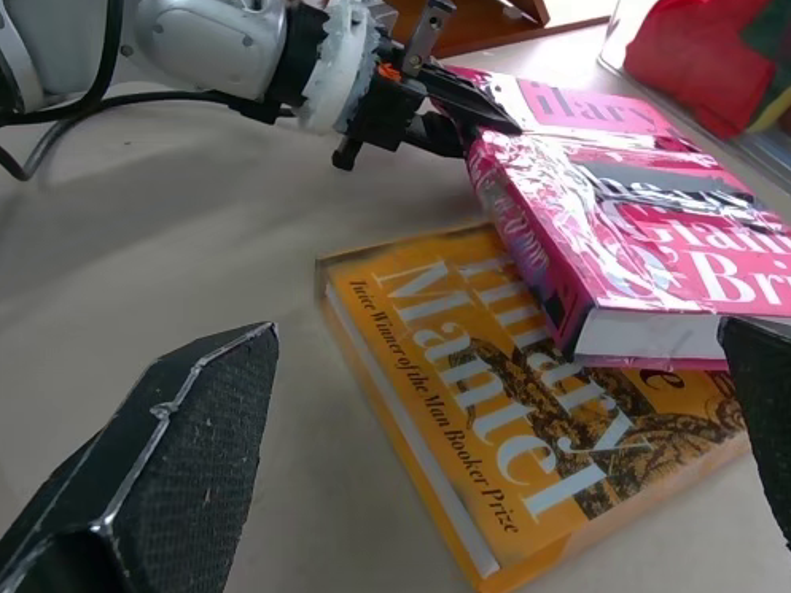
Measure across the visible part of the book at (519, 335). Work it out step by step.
True size ≈ 13.9 cm
Edges: (461, 229), (623, 524)
Size in pixels = √((623 - 461)² + (524 - 229)²) = 337 px
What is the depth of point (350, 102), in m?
0.298
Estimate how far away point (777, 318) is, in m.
0.233
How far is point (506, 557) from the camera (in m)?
0.186
